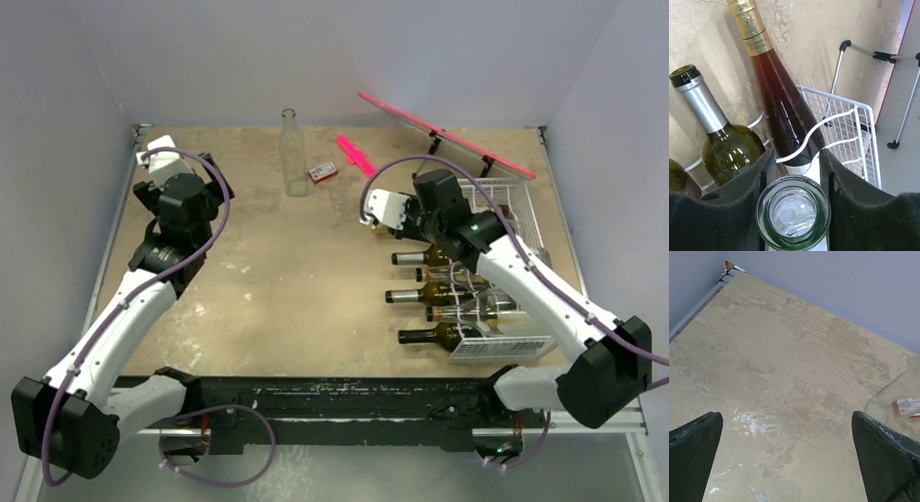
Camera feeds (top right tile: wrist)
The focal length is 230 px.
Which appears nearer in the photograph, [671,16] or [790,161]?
[671,16]

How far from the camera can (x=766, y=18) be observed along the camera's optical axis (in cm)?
30.0

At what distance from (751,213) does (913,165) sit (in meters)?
0.29

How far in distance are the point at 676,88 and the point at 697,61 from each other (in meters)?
0.06

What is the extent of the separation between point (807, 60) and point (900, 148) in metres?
0.20

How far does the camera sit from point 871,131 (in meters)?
0.27

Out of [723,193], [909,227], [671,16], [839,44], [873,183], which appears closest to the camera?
[909,227]

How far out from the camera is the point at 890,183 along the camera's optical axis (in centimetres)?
35.8

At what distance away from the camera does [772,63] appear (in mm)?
268

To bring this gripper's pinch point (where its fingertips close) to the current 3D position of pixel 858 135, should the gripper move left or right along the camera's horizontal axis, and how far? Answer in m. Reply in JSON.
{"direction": "right", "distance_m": 0.080}

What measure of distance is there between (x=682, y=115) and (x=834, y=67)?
25.7cm

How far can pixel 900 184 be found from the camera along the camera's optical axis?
327mm

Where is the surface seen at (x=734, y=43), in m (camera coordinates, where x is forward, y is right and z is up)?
(0.285, -0.075, 0.102)

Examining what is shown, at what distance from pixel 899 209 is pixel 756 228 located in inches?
2.53

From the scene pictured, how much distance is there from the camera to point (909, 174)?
31.0 cm

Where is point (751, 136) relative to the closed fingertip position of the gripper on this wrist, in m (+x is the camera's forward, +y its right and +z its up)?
(0.120, -0.053, 0.004)

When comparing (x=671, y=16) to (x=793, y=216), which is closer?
(x=793, y=216)

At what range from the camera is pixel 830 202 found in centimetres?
10.5

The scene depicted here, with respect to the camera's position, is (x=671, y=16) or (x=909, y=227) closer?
(x=909, y=227)

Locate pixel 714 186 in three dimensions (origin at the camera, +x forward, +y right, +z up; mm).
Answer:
(322, -113, -86)

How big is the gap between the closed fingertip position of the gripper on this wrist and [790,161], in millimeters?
177

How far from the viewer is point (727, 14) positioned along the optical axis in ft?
0.88

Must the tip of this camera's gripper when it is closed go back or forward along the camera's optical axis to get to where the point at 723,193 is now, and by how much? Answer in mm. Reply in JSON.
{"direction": "back", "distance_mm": 73}

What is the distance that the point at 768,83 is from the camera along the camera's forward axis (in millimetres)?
278

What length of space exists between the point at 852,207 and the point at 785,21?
306 mm

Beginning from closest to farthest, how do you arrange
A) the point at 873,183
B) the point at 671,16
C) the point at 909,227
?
the point at 909,227
the point at 671,16
the point at 873,183

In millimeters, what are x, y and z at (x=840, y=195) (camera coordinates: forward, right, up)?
(83, 17, -26)
